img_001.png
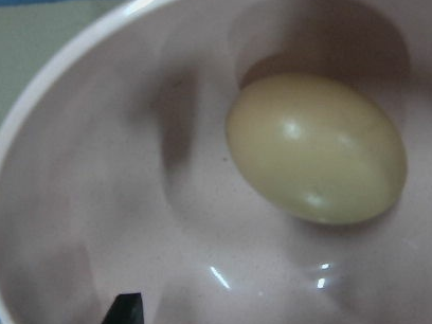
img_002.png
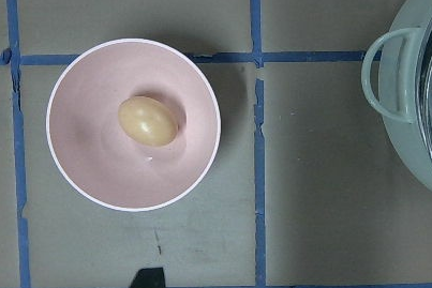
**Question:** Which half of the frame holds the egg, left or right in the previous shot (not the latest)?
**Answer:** right

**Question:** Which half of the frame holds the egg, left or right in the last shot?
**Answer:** left

